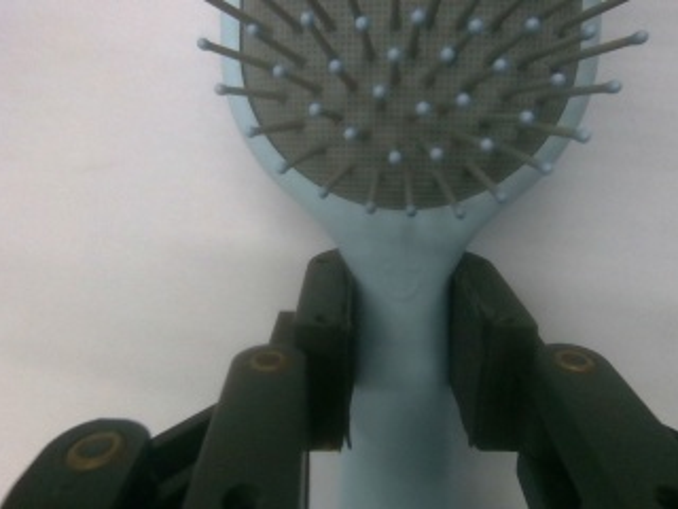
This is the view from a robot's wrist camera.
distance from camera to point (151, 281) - 0.14 m
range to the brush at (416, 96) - 0.07 m
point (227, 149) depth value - 0.13 m
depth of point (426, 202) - 0.08 m
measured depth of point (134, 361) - 0.14 m
